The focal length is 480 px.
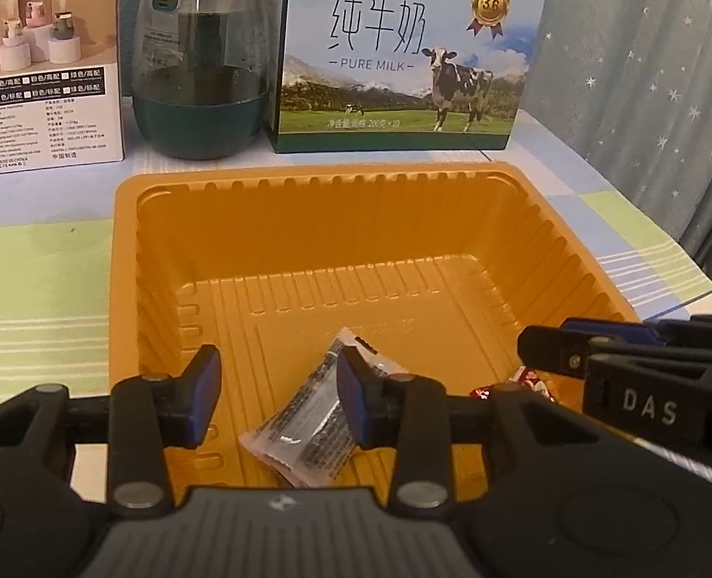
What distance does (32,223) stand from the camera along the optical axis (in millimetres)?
300

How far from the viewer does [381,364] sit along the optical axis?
25.0 cm

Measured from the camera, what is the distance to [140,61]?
33.2 cm

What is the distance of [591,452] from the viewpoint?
0.234ft

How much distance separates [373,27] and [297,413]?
0.330 metres

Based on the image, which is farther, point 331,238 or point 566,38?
point 566,38

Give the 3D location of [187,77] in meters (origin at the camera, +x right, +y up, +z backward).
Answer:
(-0.133, 0.170, -0.345)

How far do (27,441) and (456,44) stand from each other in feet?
1.516

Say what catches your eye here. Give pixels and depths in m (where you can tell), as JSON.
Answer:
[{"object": "candy", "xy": [529, 376]}, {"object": "green-based jar", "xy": [201, 69], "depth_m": 0.346}, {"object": "blue milk carton", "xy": [399, 50], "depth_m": 0.401}, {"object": "orange plastic tray", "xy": [295, 192], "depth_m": 0.278}, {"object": "white product box", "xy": [48, 76], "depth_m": 0.301}, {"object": "checked cloth", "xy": [3, 283], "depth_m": 0.254}]

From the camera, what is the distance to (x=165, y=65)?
33.3 centimetres

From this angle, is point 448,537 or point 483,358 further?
point 483,358

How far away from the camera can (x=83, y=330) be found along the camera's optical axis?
24.9 centimetres

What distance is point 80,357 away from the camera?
0.235 metres

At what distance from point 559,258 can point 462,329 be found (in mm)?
78

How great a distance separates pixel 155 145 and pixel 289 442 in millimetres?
302

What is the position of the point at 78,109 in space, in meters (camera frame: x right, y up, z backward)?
(-0.227, 0.147, -0.333)

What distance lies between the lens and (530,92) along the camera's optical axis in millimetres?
735

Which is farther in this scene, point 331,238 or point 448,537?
point 331,238
